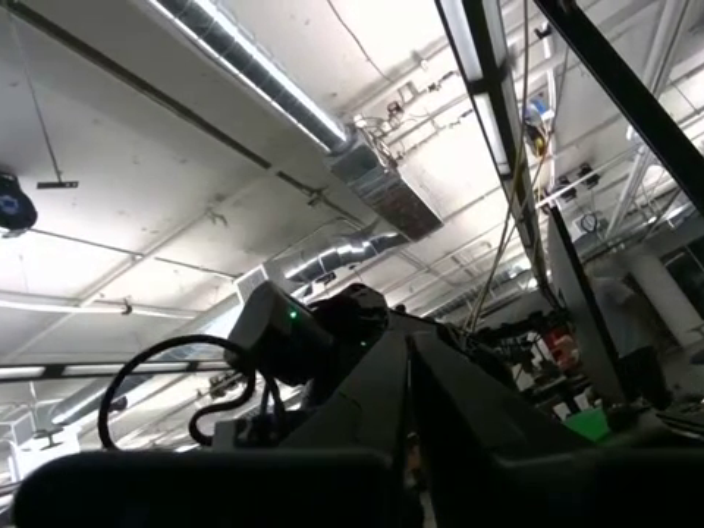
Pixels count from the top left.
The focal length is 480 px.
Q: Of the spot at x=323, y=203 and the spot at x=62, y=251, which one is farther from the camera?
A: spot at x=323, y=203
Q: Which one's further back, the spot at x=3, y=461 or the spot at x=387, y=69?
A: spot at x=3, y=461
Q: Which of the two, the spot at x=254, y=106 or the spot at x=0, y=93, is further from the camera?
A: spot at x=254, y=106
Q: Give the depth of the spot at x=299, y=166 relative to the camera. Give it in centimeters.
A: 318
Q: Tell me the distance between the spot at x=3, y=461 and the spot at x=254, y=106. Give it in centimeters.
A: 363
